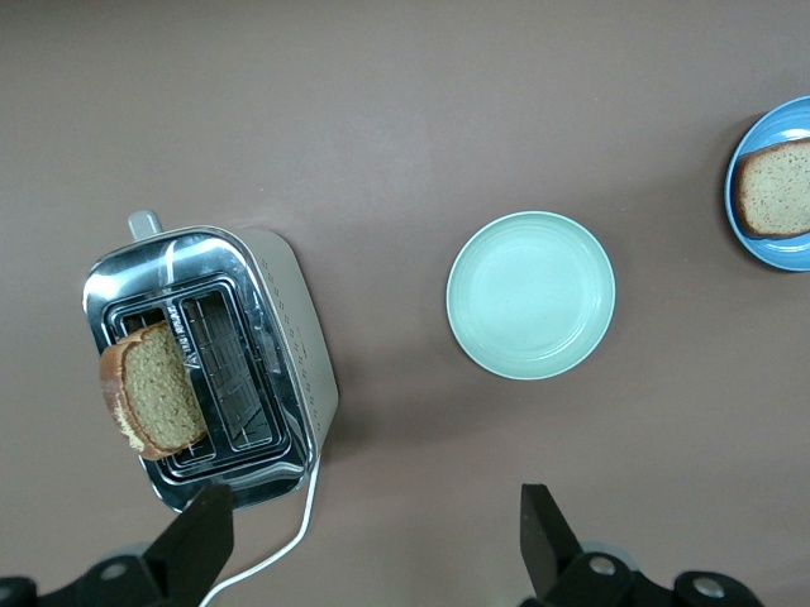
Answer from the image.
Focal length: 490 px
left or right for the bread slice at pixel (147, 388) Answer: Left.
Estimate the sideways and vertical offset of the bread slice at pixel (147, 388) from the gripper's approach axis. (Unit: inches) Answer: Left by 7.8 inches and down by 0.8 inches.
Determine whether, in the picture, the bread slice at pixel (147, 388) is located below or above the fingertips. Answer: Above.
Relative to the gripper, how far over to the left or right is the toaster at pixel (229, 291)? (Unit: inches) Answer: Left by 5.4 inches.
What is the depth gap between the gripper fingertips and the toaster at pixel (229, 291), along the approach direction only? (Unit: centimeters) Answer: 24.4 centimeters.
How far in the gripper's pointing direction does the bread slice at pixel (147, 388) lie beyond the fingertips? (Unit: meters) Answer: 0.224 meters.
